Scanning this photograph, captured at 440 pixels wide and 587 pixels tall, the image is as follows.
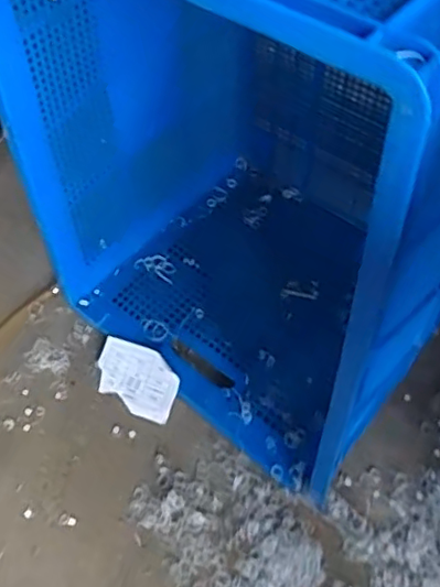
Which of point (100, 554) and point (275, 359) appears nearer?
point (100, 554)

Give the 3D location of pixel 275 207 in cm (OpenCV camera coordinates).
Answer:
(11.5, -18.2, 129.8)

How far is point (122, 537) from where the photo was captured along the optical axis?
38.82 inches

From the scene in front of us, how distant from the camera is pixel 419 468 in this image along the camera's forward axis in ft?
3.334

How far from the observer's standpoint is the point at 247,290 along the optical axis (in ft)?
3.918

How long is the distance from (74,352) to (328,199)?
0.565 metres

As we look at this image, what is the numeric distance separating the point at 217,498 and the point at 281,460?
0.108 meters

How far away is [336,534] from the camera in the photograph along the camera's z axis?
3.164ft

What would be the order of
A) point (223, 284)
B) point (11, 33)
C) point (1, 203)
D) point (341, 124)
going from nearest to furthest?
point (11, 33)
point (341, 124)
point (223, 284)
point (1, 203)

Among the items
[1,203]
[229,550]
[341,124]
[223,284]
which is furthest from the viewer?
[1,203]

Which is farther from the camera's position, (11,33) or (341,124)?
(341,124)

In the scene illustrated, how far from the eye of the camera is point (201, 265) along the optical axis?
1.222 m

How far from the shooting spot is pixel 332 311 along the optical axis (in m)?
1.150

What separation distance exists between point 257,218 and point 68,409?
504 millimetres

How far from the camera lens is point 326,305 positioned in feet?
3.804

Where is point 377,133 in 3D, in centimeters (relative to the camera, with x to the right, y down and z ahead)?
(27.1, -27.5, 104.6)

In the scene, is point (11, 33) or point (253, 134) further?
point (253, 134)

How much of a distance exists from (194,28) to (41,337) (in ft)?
1.990

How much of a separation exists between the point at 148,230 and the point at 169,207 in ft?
0.201

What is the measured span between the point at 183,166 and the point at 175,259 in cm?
18.0

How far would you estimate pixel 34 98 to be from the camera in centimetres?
83.0

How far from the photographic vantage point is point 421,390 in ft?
3.555

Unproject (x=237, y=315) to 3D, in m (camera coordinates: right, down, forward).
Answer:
(0.032, 0.033, 1.162)
